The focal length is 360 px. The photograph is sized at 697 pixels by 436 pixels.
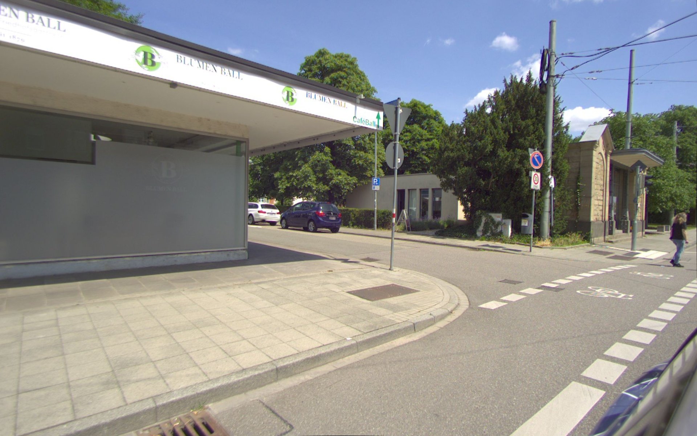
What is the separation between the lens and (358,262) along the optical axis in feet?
28.2

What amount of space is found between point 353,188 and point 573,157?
16002 mm

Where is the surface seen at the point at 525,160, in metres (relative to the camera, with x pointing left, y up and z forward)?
(-7.31, 2.05, 14.49)

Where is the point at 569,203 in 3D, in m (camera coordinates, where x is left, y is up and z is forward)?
(-10.07, 0.43, 16.12)

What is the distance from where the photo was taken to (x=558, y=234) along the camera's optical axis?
15938 millimetres

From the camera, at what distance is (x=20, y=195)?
5.81m

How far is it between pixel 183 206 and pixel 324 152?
19453mm

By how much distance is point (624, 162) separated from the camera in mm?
20202

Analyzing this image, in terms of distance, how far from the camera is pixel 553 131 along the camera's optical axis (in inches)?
589

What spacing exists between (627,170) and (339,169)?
1783 cm

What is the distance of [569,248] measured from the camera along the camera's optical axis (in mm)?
13467

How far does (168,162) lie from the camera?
726 cm

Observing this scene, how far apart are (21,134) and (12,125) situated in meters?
0.16

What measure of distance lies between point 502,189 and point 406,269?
10558mm

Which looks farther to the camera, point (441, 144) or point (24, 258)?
point (441, 144)

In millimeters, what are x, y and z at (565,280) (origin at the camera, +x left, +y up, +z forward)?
(-4486, -1298, 7296)

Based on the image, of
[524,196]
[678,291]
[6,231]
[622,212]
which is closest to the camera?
[6,231]

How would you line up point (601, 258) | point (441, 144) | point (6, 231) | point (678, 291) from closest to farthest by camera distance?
point (6, 231), point (678, 291), point (601, 258), point (441, 144)

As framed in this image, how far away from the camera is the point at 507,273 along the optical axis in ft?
26.3

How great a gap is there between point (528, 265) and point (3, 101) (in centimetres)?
1094

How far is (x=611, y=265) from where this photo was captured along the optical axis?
31.3 ft

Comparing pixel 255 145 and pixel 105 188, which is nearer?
pixel 105 188

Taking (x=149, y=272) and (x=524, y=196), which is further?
(x=524, y=196)
